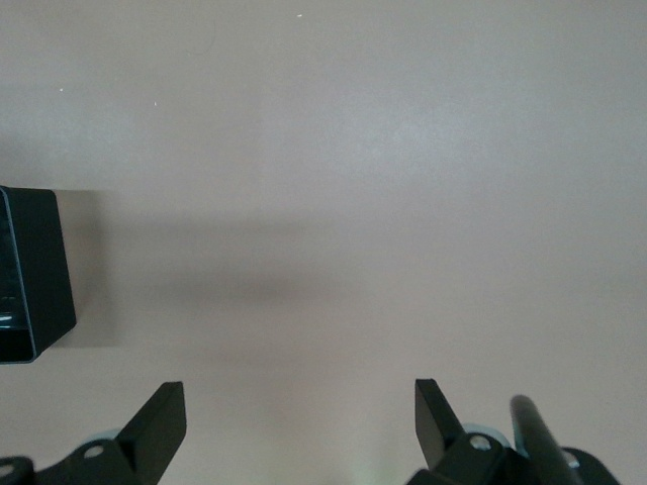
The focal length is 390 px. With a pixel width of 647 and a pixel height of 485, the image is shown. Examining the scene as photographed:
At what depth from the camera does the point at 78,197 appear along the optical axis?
595 mm

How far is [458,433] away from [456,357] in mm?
558

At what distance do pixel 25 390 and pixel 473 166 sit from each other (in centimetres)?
81.7

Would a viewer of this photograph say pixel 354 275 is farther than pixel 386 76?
Yes

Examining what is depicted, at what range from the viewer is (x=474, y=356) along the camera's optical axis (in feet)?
2.060

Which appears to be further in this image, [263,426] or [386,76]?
[263,426]

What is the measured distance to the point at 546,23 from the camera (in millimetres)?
534

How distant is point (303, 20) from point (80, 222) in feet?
1.482

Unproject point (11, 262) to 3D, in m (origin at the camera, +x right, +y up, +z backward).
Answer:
(-0.482, -0.028, -0.593)

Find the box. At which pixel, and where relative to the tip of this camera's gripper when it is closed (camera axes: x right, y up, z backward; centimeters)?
(31, 273), offset (-38.7, 2.0, -36.0)

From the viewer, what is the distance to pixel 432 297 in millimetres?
612

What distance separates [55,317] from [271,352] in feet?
1.061

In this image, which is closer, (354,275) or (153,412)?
(153,412)

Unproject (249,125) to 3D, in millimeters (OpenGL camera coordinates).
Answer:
(-112, 173, -570)

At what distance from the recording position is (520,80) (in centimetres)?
54.9

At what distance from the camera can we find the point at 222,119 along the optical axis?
0.569 metres

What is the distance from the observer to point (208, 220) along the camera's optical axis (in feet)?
1.962

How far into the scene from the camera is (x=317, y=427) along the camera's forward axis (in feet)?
2.169
